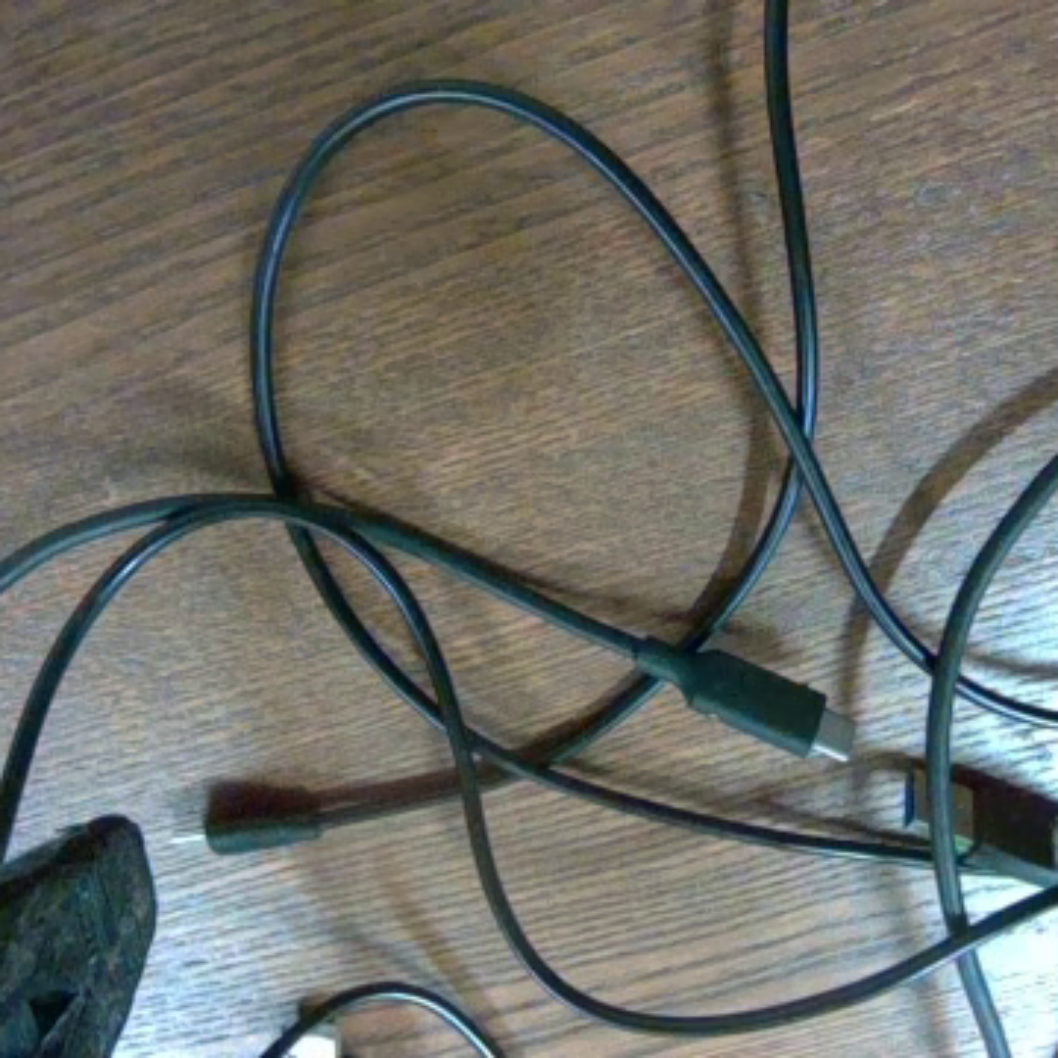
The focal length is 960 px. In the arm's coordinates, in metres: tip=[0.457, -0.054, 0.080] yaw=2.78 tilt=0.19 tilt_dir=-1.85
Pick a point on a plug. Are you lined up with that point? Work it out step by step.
Plug: pixel (759, 706)
Going straight down, the gripper lands at: (627, 598)
Error right in the picture ≈ 0.024 m
Error up in the picture ≈ -0.016 m
Picture right, in the arm's axes = (cos(yaw), sin(yaw)) = (cos(2.78), sin(2.78)) = (-0.935, 0.354)
Picture up, in the arm's axes = (-sin(yaw), cos(yaw)) = (-0.354, -0.935)
Move = error right × picture right + error up × picture up = 0.024 × (-0.935, 0.354) + (-0.016) × (-0.354, -0.935) = (-0.017, 0.023) m
New position = tip + move = (0.457, -0.054) + (-0.017, 0.023) = (0.440, -0.031) m
Distance to move = √((-0.017)² + 0.023²) = 0.029 m
Lined up (within 0.02 m)? 0.029 ≥ 0.02, so no
